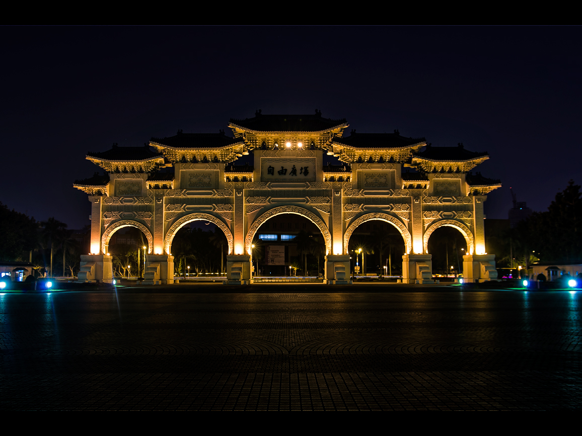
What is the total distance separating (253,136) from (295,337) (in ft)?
84.5

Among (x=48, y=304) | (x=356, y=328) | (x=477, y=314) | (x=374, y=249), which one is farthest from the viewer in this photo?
(x=374, y=249)

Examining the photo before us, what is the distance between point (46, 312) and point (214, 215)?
66.0ft

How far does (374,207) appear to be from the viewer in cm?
3284

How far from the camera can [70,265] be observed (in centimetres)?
6956

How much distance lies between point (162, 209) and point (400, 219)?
694 inches

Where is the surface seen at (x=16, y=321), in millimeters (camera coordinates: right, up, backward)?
(-6601, -2493, -10657)

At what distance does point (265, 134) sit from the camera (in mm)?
32281

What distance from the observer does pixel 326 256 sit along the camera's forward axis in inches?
1289

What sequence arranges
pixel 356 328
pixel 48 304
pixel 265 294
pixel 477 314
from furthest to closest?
pixel 265 294 → pixel 48 304 → pixel 477 314 → pixel 356 328

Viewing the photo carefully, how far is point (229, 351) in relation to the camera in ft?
22.7

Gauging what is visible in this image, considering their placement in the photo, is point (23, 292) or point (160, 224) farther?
point (160, 224)

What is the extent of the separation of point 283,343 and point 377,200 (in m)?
26.4

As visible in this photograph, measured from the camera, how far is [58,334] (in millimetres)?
8672

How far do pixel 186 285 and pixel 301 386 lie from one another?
1089 inches

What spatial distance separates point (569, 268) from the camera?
113 feet

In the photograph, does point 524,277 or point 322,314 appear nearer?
point 322,314

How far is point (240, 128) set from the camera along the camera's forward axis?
31859 mm

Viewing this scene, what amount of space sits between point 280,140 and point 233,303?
18865 millimetres

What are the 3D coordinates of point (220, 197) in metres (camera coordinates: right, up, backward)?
(-5.21, 1.49, -32.66)

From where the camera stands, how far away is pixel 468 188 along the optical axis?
3337cm

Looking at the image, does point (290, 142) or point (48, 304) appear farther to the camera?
point (290, 142)

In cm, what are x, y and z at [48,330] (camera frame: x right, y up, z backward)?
(-503, -233, -920)
